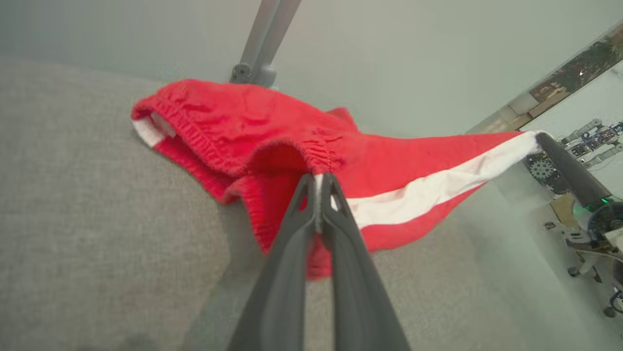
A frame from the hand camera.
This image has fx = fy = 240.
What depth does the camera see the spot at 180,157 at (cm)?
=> Depth: 16.1 centimetres.
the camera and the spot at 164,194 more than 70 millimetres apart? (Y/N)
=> Y
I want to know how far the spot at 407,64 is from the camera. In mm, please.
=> Around 639 millimetres.
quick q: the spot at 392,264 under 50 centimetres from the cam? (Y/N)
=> Y
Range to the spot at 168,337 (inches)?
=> Its depth is about 4.2 inches.
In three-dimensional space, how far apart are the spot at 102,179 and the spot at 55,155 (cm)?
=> ~2.8 centimetres
